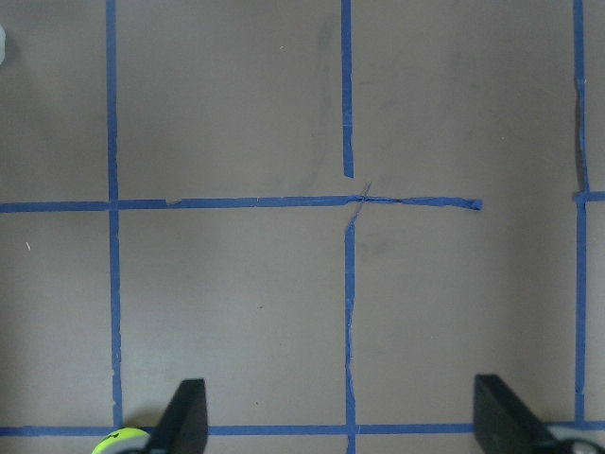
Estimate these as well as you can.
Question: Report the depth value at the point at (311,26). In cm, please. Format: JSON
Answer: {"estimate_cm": 44.5}

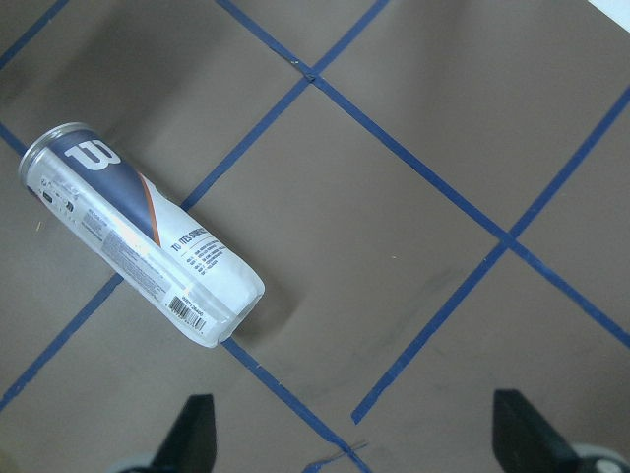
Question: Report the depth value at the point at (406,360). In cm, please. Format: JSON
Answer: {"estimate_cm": 40.5}

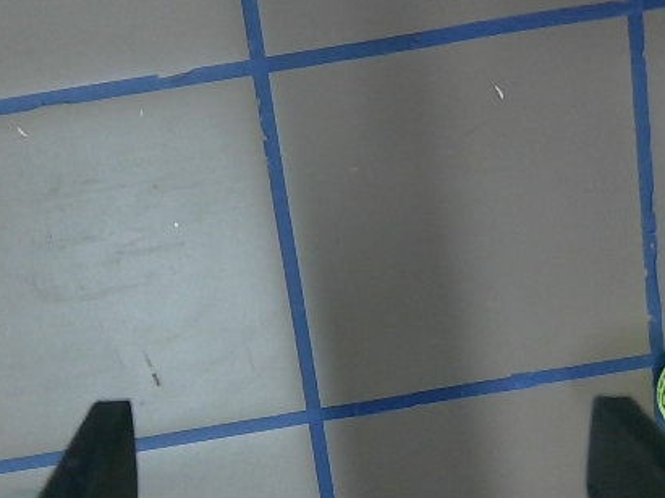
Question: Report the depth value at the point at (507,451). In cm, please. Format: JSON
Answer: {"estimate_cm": 54.7}

